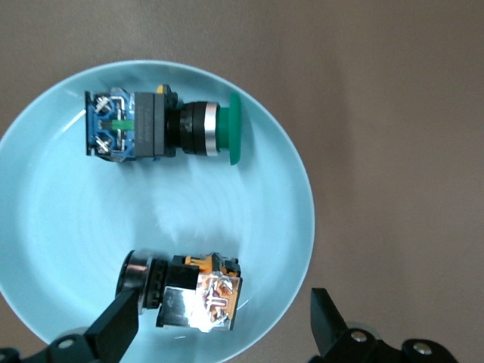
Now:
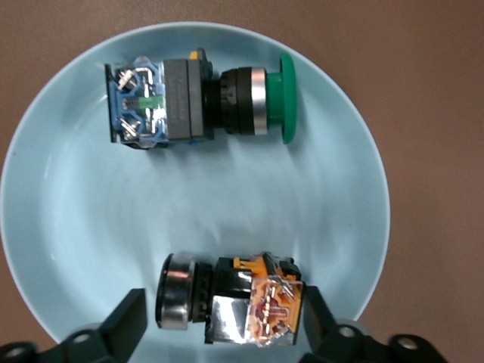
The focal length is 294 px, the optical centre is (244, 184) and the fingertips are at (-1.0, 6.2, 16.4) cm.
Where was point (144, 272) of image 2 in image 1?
[108, 266]
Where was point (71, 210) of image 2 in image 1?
[46, 209]
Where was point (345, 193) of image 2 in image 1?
[282, 207]
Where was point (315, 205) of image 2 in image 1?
[258, 215]
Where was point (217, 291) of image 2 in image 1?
[168, 282]
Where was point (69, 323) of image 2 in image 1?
[40, 310]
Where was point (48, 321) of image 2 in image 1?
[21, 307]
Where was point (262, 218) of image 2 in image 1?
[213, 223]
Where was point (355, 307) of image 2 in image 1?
[285, 300]
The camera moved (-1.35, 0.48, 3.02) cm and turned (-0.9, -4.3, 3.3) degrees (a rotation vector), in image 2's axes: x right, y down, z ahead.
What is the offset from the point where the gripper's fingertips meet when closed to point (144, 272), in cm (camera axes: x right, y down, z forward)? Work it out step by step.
Match in image 1: (108, 266)
Lens distortion: small
Corrected for the turn = (108, 266) rotated by (0.9, 4.3, -3.3) degrees = (139, 265)
Shift in y = 265 - 272 = -7 px, too small to triangulate
Depth ≈ 16.0 cm
Right of the camera = (x - centre x) · depth / focal length = (144 - 244) · 16.0 / 294 = -5.4 cm
Down from the camera = (y - centre y) · depth / focal length = (272 - 184) · 16.0 / 294 = 4.8 cm
From the fingertips = (right, down, depth) - fingertips = (-5.4, 4.8, 16.0) - (-1.0, 6.2, 16.4) = (-4.4, -1.4, -0.4) cm
Would the fingertips close on that exact spot? maybe
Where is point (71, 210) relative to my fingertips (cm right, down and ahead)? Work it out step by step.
Match in image 1: (46, 209)
Lens distortion: small
Corrected for the turn = (46, 209) rotated by (0.9, 4.3, -3.3) degrees = (78, 214)
Shift in x = 78 - 71 = 7 px, too small to triangulate
Depth ≈ 15.5 cm
Right of the camera = (x - centre x) · depth / focal length = (71 - 244) · 15.5 / 294 = -9.1 cm
Down from the camera = (y - centre y) · depth / focal length = (210 - 184) · 15.5 / 294 = 1.4 cm
From the fingertips = (right, down, depth) - fingertips = (-9.1, 1.4, 15.5) - (-1.0, 6.2, 16.4) = (-8.1, -4.8, -0.9) cm
Would the fingertips close on that exact spot? no
